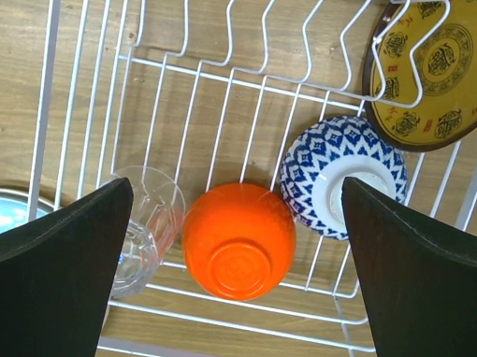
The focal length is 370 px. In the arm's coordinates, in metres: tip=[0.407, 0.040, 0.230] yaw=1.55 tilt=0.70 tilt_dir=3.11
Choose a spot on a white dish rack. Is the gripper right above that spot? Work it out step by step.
White dish rack: pixel (224, 74)
Spot straight below the gripper: (240, 121)
Offset right in the image ≈ -0.016 m
Offset up in the image ≈ 0.046 m
Image right, in the arm's axes = (cos(yaw), sin(yaw)) = (cos(1.55), sin(1.55)) = (0.021, 1.000)
Image up, in the arm's axes = (-sin(yaw), cos(yaw)) = (-1.000, 0.021)
Move = offset right * image right + offset up * image up = -0.016 * (0.021, 1.000) + 0.046 * (-1.000, 0.021) = (-0.046, -0.015) m
New position = tip + move = (0.407, 0.040) + (-0.046, -0.015) = (0.361, 0.025) m
Distance to move = sqrt((-0.046)^2 + (-0.015)^2) = 0.048 m
Lined up (within 0.02 m)? 0.048 >= 0.02, so no
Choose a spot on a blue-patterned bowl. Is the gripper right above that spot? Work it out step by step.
Blue-patterned bowl: pixel (338, 149)
Spot straight below the gripper: (240, 121)
Offset right in the image ≈ 0.078 m
Offset up in the image ≈ -0.014 m
Image right, in the arm's axes = (cos(yaw), sin(yaw)) = (cos(1.55), sin(1.55)) = (0.021, 1.000)
Image up, in the arm's axes = (-sin(yaw), cos(yaw)) = (-1.000, 0.021)
Move = offset right * image right + offset up * image up = 0.078 * (0.021, 1.000) + (-0.014) * (-1.000, 0.021) = (0.016, 0.078) m
New position = tip + move = (0.407, 0.040) + (0.016, 0.078) = (0.423, 0.118) m
Distance to move = sqrt(0.016^2 + 0.078^2) = 0.080 m
Lined up (within 0.02 m)? 0.080 >= 0.02, so no
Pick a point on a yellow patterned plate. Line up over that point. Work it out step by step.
Yellow patterned plate: pixel (469, 63)
Spot straight below the gripper: (240, 121)
Offset right in the image ≈ 0.160 m
Offset up in the image ≈ 0.052 m
Image right, in the arm's axes = (cos(yaw), sin(yaw)) = (cos(1.55), sin(1.55)) = (0.021, 1.000)
Image up, in the arm's axes = (-sin(yaw), cos(yaw)) = (-1.000, 0.021)
Move = offset right * image right + offset up * image up = 0.160 * (0.021, 1.000) + 0.052 * (-1.000, 0.021) = (-0.049, 0.161) m
New position = tip + move = (0.407, 0.040) + (-0.049, 0.161) = (0.358, 0.201) m
Distance to move = sqrt((-0.049)^2 + 0.161^2) = 0.168 m
Already lined up (within 0.02 m)? 0.168 >= 0.02, so no
